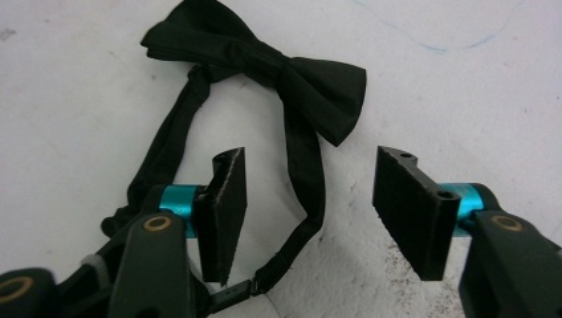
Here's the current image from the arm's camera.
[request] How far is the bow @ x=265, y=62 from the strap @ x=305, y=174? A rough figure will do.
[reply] approx. 5 cm
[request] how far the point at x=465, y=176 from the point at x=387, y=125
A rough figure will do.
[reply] approx. 4 cm
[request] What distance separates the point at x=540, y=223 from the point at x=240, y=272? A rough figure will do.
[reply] approx. 14 cm
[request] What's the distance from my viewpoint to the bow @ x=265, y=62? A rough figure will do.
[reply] approx. 13 cm
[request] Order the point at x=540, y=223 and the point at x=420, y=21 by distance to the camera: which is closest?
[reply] the point at x=540, y=223
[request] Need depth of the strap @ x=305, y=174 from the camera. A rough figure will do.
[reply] approx. 12 cm
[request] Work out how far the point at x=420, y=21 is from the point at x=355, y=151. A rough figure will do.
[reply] approx. 8 cm
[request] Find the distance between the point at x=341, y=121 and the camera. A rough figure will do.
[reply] approx. 12 cm
